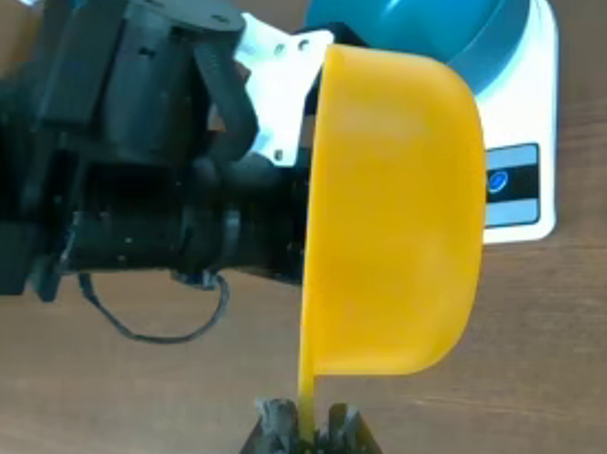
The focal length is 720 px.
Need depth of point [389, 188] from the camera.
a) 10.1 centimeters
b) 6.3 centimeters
a
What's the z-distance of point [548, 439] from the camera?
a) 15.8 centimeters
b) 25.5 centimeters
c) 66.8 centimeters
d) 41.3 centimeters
d
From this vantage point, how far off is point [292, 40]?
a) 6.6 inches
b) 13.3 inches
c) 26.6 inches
b
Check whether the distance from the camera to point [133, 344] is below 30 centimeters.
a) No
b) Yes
a
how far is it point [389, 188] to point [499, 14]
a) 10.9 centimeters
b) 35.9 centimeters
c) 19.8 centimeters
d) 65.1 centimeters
b
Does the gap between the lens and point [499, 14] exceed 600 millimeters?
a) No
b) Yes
a
